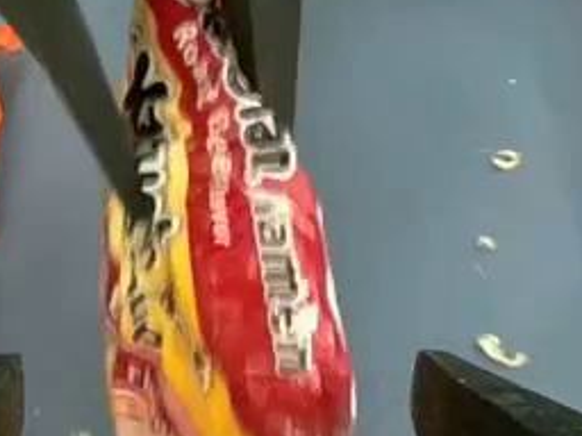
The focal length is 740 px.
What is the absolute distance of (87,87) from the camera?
5.65 inches

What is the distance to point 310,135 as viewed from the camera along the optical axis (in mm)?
303

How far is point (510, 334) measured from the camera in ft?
0.833

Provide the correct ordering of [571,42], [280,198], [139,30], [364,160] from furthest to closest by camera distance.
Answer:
[571,42]
[364,160]
[139,30]
[280,198]

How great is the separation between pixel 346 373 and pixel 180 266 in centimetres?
3.4

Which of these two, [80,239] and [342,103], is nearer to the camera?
[80,239]

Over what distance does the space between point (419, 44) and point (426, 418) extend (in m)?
0.254

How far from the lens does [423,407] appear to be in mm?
108

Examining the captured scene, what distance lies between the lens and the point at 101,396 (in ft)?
0.760

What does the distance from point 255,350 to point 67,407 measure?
0.129 metres

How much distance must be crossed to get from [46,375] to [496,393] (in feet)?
0.583

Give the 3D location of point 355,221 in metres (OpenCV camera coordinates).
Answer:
(0.022, 0.002, 0.278)

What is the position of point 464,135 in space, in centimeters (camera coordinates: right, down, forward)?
(6.6, -3.2, 30.6)

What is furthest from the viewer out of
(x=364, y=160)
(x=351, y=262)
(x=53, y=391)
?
(x=364, y=160)

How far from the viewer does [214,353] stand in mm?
126

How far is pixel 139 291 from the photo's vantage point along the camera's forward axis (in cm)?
14.1

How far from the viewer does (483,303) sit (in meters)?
0.261

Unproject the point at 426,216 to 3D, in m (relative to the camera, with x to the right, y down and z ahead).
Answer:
(0.047, 0.000, 0.281)

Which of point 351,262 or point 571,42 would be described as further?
point 571,42

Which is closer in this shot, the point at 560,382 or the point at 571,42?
the point at 560,382

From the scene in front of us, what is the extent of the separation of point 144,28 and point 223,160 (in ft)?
0.128

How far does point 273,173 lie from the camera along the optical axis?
0.465 ft

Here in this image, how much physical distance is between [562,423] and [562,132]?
0.790 feet
